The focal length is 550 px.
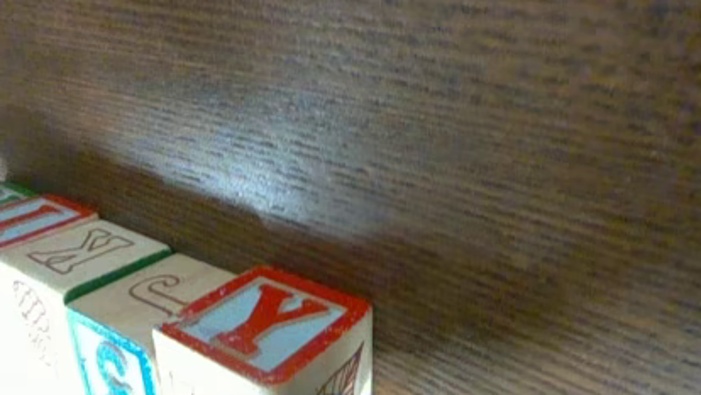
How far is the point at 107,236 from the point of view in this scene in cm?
14.2

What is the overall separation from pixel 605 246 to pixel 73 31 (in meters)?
0.128

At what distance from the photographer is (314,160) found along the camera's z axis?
10.3 centimetres

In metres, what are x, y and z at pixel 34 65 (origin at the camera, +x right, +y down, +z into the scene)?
(-0.087, -0.036, 0.151)

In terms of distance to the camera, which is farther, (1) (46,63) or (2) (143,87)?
(1) (46,63)

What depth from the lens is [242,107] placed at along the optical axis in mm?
110

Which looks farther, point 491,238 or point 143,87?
point 143,87

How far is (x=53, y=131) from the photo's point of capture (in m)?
0.156

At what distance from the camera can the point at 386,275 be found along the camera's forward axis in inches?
3.97

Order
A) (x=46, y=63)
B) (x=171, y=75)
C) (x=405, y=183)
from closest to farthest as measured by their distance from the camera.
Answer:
1. (x=405, y=183)
2. (x=171, y=75)
3. (x=46, y=63)

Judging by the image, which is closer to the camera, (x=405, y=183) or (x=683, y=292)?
(x=683, y=292)

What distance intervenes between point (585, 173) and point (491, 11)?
2.6 cm

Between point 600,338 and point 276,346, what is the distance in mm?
51

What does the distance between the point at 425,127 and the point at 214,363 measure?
5.2 centimetres

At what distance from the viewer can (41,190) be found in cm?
17.2

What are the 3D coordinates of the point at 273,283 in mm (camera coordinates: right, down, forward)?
(-16, 18, 112)

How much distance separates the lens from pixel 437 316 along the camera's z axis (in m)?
0.097

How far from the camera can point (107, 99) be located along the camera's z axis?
136 mm

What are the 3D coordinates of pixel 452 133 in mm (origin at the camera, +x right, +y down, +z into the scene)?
(16, -10, 85)

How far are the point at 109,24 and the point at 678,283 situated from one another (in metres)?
0.123

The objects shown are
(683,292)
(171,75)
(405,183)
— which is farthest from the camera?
(171,75)

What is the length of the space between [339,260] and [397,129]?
0.030m

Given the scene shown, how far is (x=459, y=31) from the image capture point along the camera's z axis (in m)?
0.080
